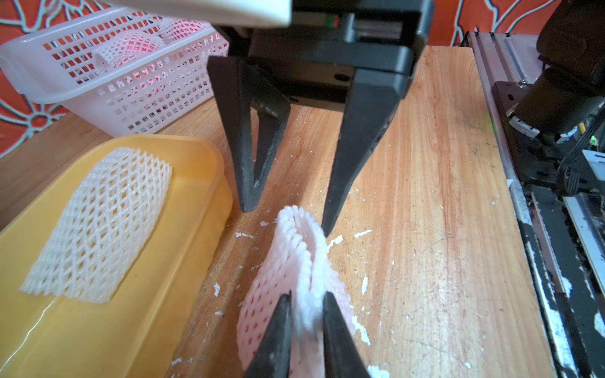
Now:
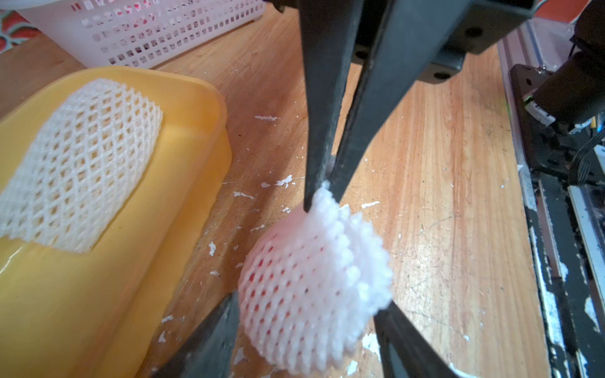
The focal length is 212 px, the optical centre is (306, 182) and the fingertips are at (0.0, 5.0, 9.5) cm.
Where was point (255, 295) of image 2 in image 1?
[248, 329]
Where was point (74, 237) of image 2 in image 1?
[96, 288]
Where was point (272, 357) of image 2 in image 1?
out of view
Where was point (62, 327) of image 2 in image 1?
[84, 375]
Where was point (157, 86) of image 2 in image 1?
[165, 147]
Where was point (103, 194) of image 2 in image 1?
[121, 247]
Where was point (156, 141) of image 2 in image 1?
[166, 194]
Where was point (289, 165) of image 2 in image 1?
[285, 202]
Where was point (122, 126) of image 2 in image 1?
[137, 185]
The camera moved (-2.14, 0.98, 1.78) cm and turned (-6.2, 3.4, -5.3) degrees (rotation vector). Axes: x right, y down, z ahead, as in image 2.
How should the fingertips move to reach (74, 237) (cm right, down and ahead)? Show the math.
Same point in image 1: (96, 288)
Lens distortion: small
With the camera's turn undone = (96, 288) rotated by (6.2, -3.4, 5.3) degrees = (71, 246)
Disparity in y = 246 − 237 = 9 px, too small to triangulate
Estimated depth ≈ 15.5 cm
Right of the camera ≈ -17.0 cm
Down from the camera ≈ 3.7 cm
From the fingertips = (right, down, depth) − fingertips = (-17.0, 3.7, 15.5) − (0.0, 5.0, 9.5) = (-17.0, -1.3, 6.0) cm
If I closed now, would that point be between the fingertips? no
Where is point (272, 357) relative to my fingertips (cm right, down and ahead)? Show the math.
Same point in image 1: out of view, so can't triangulate
Estimated depth ≈ 9.1 cm
Right of the camera ≈ -1.4 cm
Down from the camera ≈ 7.0 cm
From the fingertips = (right, down, depth) − fingertips = (-1.4, 7.0, 9.1) − (0.0, 5.0, 9.5) = (-1.4, 2.0, -0.4) cm
If I closed now, would that point be between the fingertips? maybe
